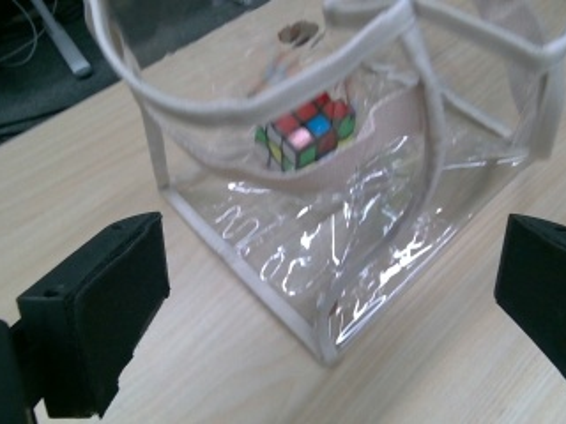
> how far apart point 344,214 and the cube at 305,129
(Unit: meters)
around 0.07 meters
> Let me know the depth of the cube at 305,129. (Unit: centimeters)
around 28 centimeters
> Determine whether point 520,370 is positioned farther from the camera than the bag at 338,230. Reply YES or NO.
NO
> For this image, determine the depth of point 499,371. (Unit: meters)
around 0.23 meters
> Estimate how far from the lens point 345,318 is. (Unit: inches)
around 10 inches
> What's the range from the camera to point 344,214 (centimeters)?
around 30 centimeters
